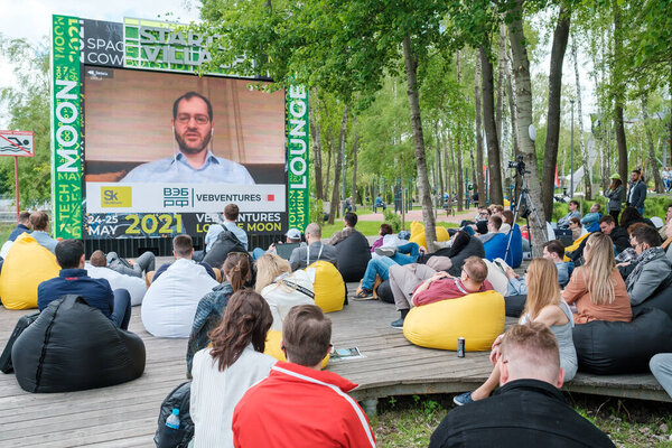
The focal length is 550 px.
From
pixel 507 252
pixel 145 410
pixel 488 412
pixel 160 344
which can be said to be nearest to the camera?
pixel 488 412

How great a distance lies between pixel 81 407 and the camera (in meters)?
3.90

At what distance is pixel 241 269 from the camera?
4.41m

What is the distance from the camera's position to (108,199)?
39.1ft

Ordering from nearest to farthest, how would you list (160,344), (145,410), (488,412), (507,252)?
1. (488,412)
2. (145,410)
3. (160,344)
4. (507,252)

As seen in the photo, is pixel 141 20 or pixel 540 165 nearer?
pixel 141 20

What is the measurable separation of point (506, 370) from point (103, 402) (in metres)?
3.20

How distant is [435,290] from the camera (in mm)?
5449

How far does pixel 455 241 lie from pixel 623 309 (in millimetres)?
3291

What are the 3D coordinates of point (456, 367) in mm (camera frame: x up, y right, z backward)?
(-1226, 1026, -4684)

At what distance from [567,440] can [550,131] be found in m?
14.1

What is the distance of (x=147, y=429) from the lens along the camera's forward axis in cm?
354

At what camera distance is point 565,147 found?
58844mm

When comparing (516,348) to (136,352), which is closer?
(516,348)

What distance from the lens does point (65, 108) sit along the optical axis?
11.4m

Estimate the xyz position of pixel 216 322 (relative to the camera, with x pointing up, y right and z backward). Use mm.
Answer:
(-740, -900, -4148)

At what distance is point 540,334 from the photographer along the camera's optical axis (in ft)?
6.08

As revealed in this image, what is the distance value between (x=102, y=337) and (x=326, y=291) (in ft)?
10.5

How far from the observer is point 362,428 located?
1.97 meters

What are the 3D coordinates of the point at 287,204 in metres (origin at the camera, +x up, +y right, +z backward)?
(0.49, -1.21, -13.65)

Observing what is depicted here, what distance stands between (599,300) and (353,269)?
192 inches

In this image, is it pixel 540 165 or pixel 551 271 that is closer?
pixel 551 271

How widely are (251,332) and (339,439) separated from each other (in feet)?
2.91
